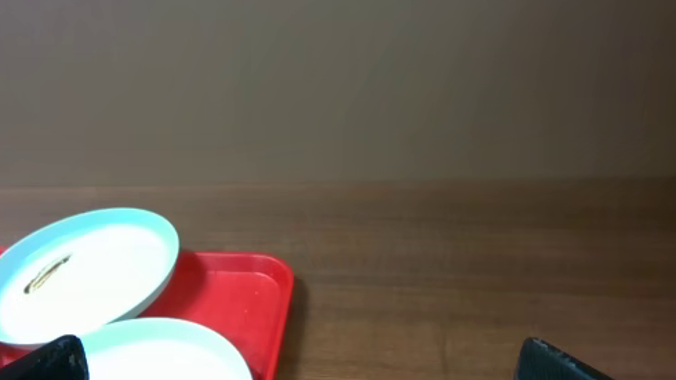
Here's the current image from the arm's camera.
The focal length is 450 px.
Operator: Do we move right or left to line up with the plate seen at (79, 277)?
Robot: Left.
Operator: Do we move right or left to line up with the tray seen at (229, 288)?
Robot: Left.
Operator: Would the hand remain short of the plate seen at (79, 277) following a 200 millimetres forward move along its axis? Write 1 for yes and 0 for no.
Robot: 1
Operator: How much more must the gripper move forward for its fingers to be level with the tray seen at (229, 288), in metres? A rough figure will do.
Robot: 0.28 metres.
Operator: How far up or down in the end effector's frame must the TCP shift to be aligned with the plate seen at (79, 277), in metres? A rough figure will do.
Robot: 0.19 metres down.
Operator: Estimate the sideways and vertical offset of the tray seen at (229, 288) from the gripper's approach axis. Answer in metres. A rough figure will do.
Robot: 0.07 metres left and 0.19 metres down.
